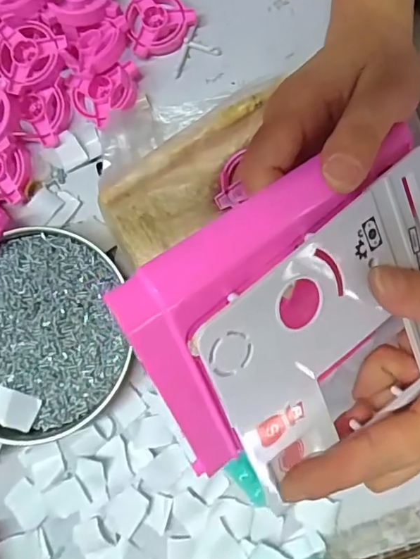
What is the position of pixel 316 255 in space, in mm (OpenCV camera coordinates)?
(45, -12, 196)

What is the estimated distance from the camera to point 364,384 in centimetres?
27.5

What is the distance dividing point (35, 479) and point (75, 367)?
78 millimetres

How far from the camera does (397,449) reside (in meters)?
0.22

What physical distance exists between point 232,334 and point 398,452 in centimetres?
9.4

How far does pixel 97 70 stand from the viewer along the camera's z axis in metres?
0.33

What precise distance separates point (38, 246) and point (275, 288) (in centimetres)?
21.3

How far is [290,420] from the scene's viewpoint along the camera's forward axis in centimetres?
21.6

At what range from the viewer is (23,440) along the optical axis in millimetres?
349

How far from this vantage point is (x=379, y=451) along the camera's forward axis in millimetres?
218

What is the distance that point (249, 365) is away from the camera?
19.6cm

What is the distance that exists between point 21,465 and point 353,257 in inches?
11.16

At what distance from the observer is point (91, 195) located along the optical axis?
1.184 feet

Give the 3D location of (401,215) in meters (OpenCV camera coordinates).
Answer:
(0.091, -0.032, 0.216)

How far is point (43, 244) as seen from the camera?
1.127 ft

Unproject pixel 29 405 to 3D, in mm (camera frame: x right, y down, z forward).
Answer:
(-120, 77, 357)

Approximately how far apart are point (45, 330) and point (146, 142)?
151mm
